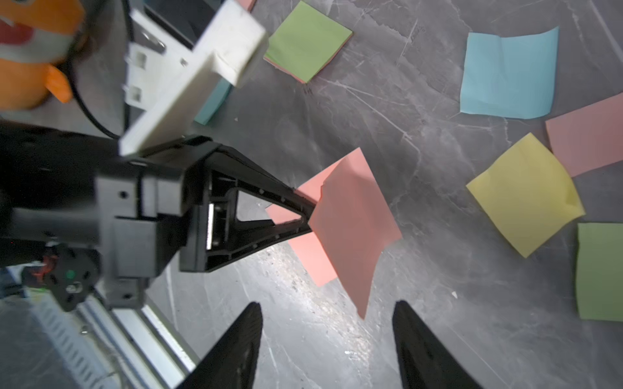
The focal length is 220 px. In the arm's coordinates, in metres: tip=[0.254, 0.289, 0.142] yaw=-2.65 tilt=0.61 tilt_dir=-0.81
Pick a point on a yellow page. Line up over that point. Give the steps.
Yellow page: at (526, 195)
Going straight down, the gripper lands at: (343, 260)
Offset right in the picture ≈ 0.161 m
Offset up in the picture ≈ 0.060 m
Picture right, in the arm's axes = (cos(yaw), sin(yaw)) = (cos(-2.65), sin(-2.65)) = (-0.882, -0.472)
Picture up, in the arm's axes = (-sin(yaw), cos(yaw)) = (0.472, -0.882)
Move = offset right · picture right + offset up · picture up = 0.161 · (-0.882, -0.472) + 0.060 · (0.472, -0.882) = (-0.114, -0.129) m
Target = tip + move = (0.254, 0.289) + (-0.114, -0.129) = (0.140, 0.160) m
Length of the move = √((-0.114)² + (-0.129)²) = 0.172 m
Lined up already (within 0.02 m)? 0.172 ≥ 0.02, so no
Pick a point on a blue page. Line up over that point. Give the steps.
Blue page: at (508, 72)
Going straight down, the gripper lands at: (343, 260)
Offset right in the picture ≈ 0.156 m
Offset up in the picture ≈ 0.168 m
Picture right, in the arm's axes = (cos(yaw), sin(yaw)) = (cos(-2.65), sin(-2.65)) = (-0.882, -0.472)
Picture up, in the arm's axes = (-sin(yaw), cos(yaw)) = (0.472, -0.882)
Move = offset right · picture right + offset up · picture up = 0.156 · (-0.882, -0.472) + 0.168 · (0.472, -0.882) = (-0.058, -0.222) m
Target = tip + move = (0.254, 0.289) + (-0.058, -0.222) = (0.196, 0.067) m
Length of the move = √((-0.058)² + (-0.222)²) = 0.229 m
Lined up already (within 0.02 m)? 0.229 ≥ 0.02, so no
